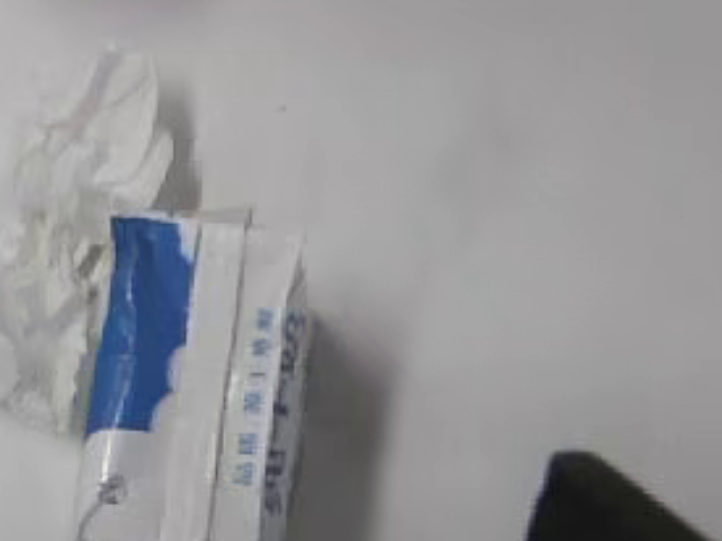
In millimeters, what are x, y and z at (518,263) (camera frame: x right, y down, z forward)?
(37, -1, 312)

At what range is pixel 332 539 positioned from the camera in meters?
0.302

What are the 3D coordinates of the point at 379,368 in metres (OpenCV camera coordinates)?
(0.004, 0.023, 0.308)

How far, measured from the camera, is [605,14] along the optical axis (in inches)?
12.64

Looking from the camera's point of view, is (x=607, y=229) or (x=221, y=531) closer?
(x=221, y=531)

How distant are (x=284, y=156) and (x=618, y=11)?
3.38 inches

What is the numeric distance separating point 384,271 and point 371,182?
0.072 ft

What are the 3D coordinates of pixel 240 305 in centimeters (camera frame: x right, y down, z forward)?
(-2.0, 0.6, 21.0)

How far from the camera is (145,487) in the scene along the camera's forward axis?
20.5 centimetres

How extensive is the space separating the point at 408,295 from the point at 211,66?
7.4 centimetres

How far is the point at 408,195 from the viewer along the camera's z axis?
12.36 inches

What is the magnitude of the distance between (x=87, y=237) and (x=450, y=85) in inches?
3.74

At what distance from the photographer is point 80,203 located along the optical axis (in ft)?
0.953

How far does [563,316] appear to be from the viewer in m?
0.310

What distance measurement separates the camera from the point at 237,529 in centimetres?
20.8

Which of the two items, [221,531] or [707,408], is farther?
[707,408]

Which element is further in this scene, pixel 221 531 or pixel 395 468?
pixel 395 468

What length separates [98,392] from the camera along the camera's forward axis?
0.684 ft

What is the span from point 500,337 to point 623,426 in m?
0.034

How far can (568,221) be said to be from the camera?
0.314 m

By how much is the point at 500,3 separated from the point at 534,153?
38 millimetres
